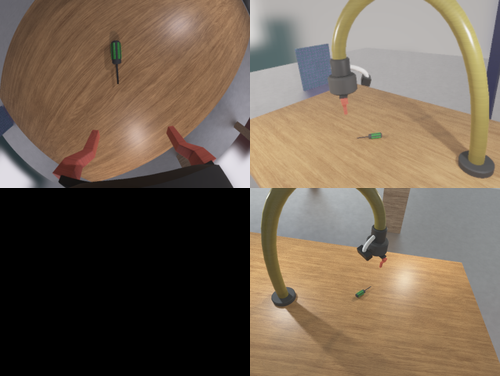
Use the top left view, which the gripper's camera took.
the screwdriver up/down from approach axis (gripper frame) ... 8 centimetres up.
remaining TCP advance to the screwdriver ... 12 centimetres.
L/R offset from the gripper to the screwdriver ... 2 centimetres to the left.
